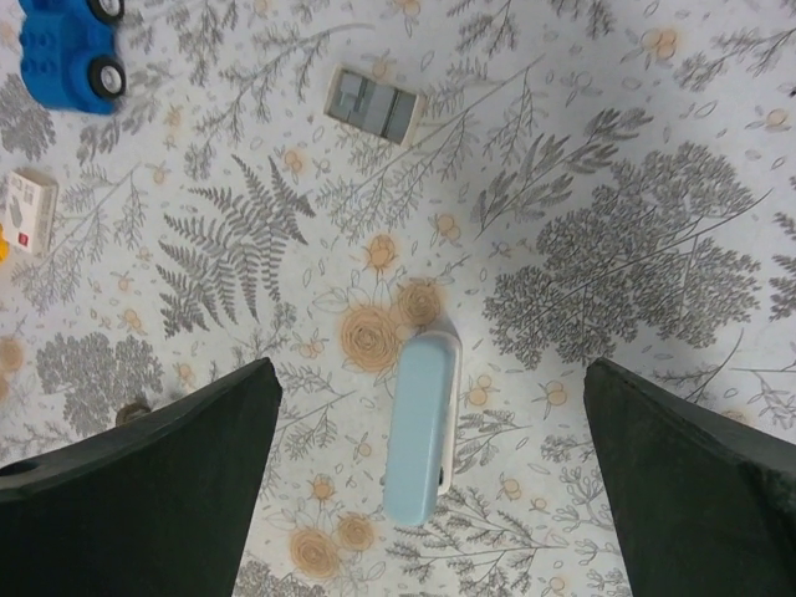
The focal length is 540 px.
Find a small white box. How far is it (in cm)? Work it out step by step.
Pixel: (30, 185)
Edges: (6, 209), (53, 214)
Size in the image = sqrt((53 - 6)**2 + (214 - 209)**2) = 47 px
Real size ~ 3.5 cm
Distance = focal length * real size / size in the image = 540 * 3.5 / 47 = 40.2 cm
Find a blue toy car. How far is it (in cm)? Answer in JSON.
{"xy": [74, 77], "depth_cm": 34.2}
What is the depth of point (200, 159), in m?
0.36
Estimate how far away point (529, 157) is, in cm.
29.7
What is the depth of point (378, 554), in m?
0.37
